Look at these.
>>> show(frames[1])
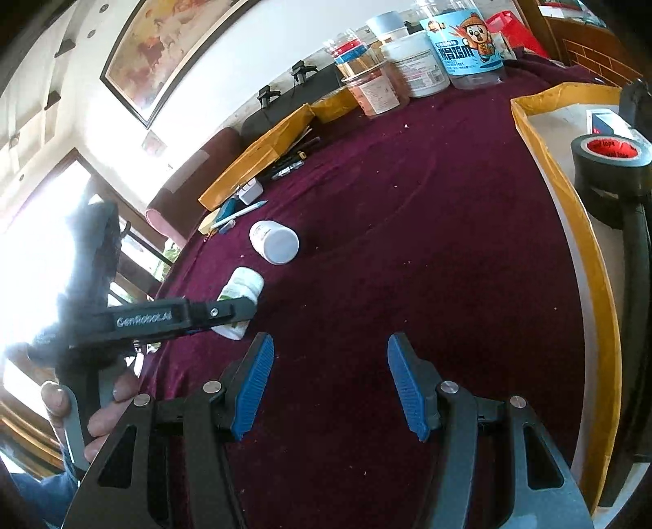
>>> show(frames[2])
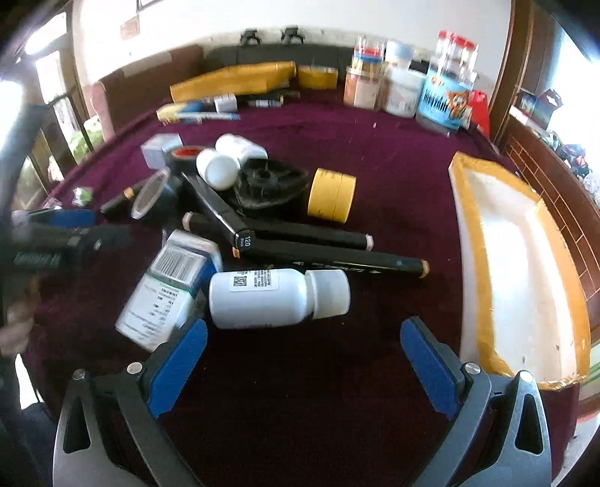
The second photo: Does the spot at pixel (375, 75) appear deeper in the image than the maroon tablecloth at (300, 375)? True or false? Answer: true
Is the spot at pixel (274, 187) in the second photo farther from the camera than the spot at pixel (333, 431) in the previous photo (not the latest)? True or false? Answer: true
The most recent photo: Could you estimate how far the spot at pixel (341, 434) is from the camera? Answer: 10.2 centimeters
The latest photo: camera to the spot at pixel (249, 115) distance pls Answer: 33.5 centimeters
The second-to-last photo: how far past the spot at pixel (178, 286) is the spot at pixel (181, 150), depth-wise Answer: 145.2 centimeters
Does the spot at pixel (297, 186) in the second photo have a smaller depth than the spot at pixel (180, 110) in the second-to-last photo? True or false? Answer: true
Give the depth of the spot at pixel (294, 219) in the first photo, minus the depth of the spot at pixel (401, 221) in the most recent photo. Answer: 6.9 centimeters
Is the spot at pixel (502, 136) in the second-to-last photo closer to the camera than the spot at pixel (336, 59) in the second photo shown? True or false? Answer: true
